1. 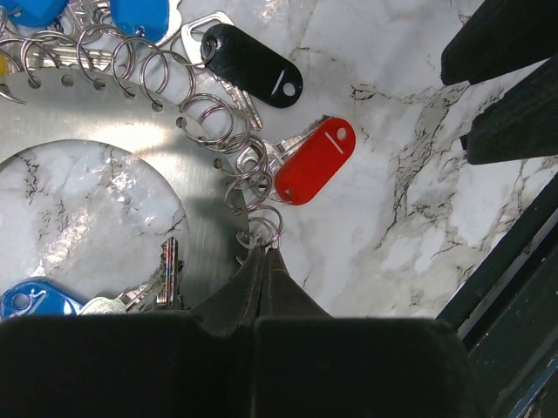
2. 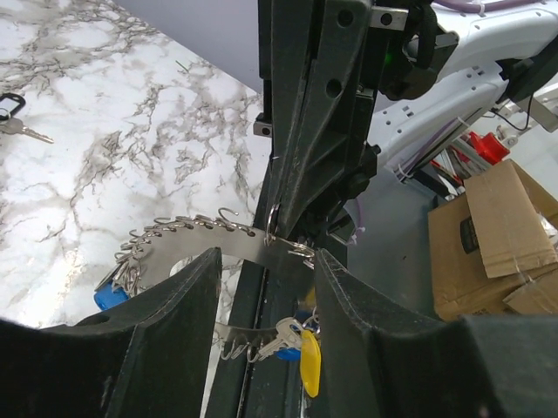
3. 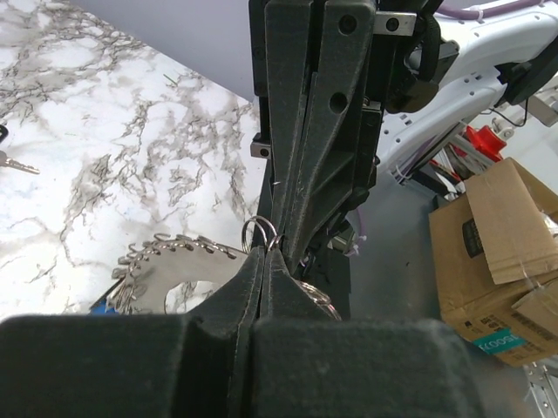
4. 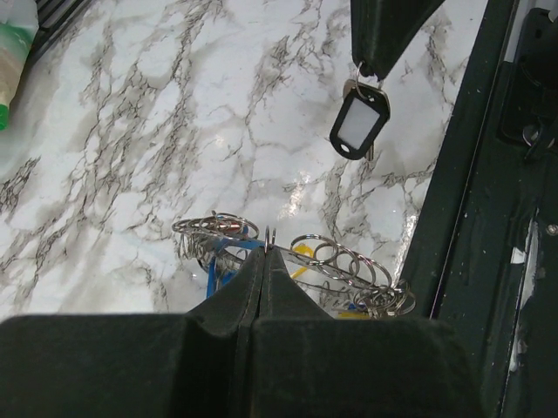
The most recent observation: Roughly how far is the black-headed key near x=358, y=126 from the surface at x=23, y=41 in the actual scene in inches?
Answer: 16 inches
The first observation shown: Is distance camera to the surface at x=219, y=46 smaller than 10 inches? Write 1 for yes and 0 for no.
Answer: 1
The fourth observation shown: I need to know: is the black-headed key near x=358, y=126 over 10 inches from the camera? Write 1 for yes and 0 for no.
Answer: 0
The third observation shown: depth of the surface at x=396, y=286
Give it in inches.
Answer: 22 inches
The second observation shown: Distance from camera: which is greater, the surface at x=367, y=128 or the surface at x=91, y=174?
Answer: the surface at x=91, y=174
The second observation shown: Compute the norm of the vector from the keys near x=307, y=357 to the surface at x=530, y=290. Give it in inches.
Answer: 16 inches
